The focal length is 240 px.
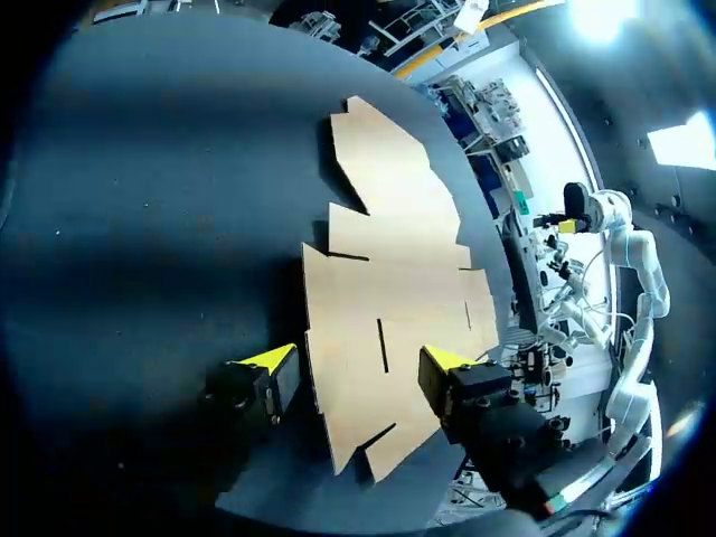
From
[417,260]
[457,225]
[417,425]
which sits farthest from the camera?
[457,225]

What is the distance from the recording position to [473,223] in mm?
471

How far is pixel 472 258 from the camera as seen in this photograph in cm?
39.2

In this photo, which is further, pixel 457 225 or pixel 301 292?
pixel 457 225

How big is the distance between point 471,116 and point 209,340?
15.129 ft

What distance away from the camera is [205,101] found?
0.380 ft

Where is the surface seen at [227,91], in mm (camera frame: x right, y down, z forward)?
(-107, -139, 131)

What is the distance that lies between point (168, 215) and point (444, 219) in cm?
32.6

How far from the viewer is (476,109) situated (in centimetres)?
327.7

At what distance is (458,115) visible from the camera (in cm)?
344.7

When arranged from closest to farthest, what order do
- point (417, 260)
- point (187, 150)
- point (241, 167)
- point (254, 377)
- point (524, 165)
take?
point (254, 377)
point (187, 150)
point (241, 167)
point (417, 260)
point (524, 165)

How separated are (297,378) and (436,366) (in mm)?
70

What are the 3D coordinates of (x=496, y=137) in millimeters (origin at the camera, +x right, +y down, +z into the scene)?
(2595, -2401, 3496)

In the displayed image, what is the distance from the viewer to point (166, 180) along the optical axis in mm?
94

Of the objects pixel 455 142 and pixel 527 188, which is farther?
pixel 527 188

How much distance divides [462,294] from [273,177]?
0.275m

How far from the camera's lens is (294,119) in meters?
0.176

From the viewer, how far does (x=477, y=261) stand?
1.346 feet

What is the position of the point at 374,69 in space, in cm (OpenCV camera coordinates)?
(3.0, -40.3, 37.2)

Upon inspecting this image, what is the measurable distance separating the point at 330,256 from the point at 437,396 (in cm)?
11.2

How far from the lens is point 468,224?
0.428 metres

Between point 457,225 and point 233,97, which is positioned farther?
point 457,225

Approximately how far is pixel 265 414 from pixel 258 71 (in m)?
0.267
